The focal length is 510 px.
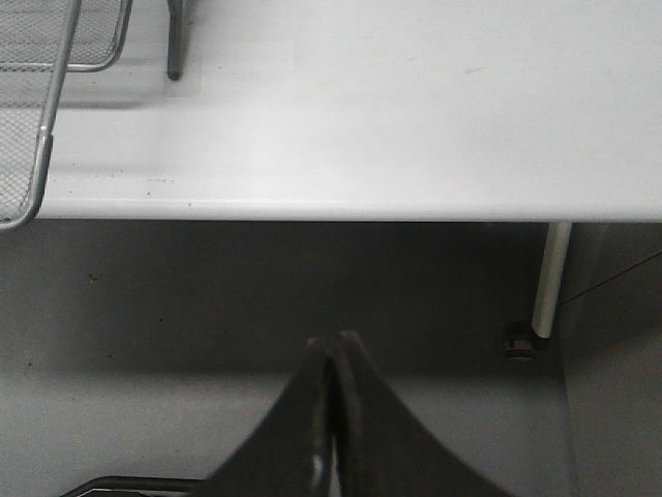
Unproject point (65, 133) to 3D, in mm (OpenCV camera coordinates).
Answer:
(-204, -81, 400)

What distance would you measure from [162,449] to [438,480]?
1142 mm

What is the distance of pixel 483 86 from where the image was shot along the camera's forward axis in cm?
41.3

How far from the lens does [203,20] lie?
0.436m

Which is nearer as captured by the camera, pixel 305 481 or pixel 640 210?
pixel 305 481

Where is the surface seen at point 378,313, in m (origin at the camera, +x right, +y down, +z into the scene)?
(0.114, 0.172, 1.146)

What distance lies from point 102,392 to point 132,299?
0.206 metres

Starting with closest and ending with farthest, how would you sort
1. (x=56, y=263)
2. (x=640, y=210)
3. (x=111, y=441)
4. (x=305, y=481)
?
(x=305, y=481), (x=640, y=210), (x=111, y=441), (x=56, y=263)

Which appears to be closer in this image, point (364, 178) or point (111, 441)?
point (364, 178)

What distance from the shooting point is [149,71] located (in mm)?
419

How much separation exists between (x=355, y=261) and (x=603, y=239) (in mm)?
532

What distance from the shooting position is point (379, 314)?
3.758 ft

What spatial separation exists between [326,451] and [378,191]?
32.2 cm

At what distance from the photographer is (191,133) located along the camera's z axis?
0.400m

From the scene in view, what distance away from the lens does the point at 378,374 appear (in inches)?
3.65

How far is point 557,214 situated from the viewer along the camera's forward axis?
0.380 m

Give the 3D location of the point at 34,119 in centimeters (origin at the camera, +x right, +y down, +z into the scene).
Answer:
(-23.1, -9.2, 40.5)

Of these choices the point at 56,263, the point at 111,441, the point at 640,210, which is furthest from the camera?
the point at 56,263

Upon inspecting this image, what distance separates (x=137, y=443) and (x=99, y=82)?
0.884 meters

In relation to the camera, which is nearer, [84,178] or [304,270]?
[84,178]

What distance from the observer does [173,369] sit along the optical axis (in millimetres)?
1121

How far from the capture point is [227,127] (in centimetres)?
40.2

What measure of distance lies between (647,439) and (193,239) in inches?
37.17
